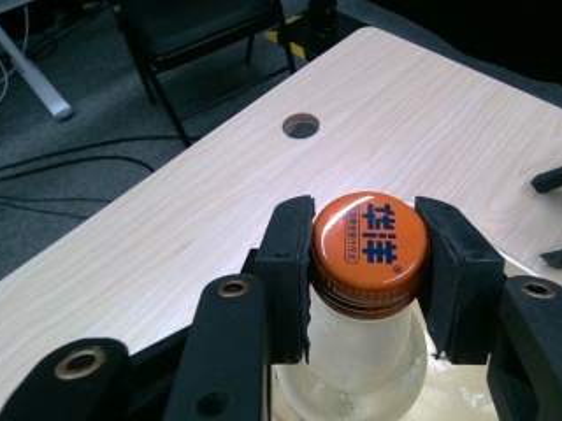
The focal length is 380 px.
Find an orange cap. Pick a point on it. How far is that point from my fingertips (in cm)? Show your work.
Where the fingertips would meet: pixel (364, 235), depth ≈ 11.4 cm
Orange cap: pixel (369, 249), depth ≈ 8.7 cm
Forward = object depth − fingertip depth = 8.7 − 11.4 = -2.7 cm
Right of the fingertips ≈ -0.1 cm
Down from the fingertips ≈ 0.2 cm
Total distance = √(forward² + right² + down²) = √((-2.7)² + (-0.1)² + 0.2²) = 2.7 cm
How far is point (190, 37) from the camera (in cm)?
102.5
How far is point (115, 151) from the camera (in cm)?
137.3
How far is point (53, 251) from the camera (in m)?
0.41
